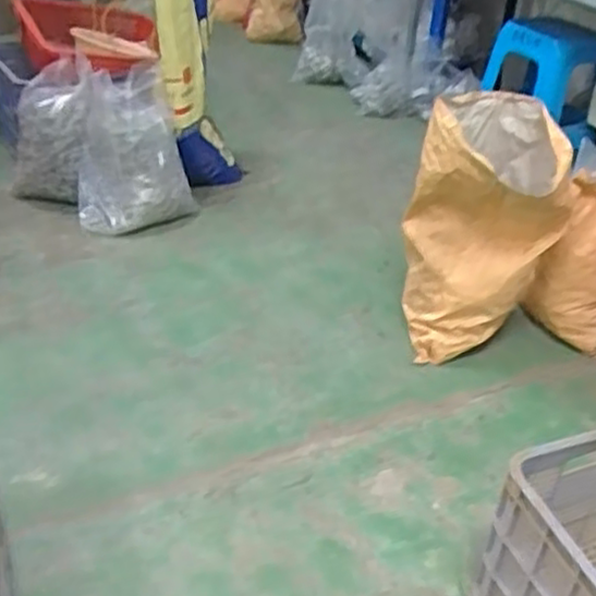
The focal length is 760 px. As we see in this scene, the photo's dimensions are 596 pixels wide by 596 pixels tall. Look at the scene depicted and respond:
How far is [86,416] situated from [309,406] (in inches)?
16.88

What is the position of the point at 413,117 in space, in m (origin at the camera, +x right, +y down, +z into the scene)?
(0.421, -0.658, 2.770)

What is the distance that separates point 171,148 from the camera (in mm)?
2014

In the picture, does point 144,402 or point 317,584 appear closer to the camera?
point 317,584

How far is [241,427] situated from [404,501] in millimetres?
340

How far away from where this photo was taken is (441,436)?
59.29 inches

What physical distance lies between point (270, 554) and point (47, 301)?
920 mm

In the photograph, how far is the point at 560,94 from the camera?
8.027 feet

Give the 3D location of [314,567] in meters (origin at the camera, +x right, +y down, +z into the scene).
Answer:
(0.027, 0.442, 1.240)

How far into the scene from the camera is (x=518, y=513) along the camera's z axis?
1.039m

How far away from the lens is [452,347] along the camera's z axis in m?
1.685

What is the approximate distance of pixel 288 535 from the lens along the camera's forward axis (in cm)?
129.3

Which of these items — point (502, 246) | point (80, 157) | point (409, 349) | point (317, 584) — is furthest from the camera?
point (80, 157)

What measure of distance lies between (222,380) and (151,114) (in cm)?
81.8

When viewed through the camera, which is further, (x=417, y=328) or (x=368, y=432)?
(x=417, y=328)

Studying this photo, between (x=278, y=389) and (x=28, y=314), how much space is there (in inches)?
26.62

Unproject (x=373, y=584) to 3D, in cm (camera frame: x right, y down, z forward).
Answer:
(12.1, 46.5, 121.6)

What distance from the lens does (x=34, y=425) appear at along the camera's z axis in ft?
4.878

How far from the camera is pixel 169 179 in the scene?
2093mm

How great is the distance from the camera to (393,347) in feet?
5.816

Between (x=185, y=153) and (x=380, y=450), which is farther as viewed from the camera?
(x=185, y=153)

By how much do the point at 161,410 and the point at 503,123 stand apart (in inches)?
36.78

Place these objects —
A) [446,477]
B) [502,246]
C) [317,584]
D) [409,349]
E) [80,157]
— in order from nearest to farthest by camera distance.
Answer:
1. [317,584]
2. [446,477]
3. [502,246]
4. [409,349]
5. [80,157]
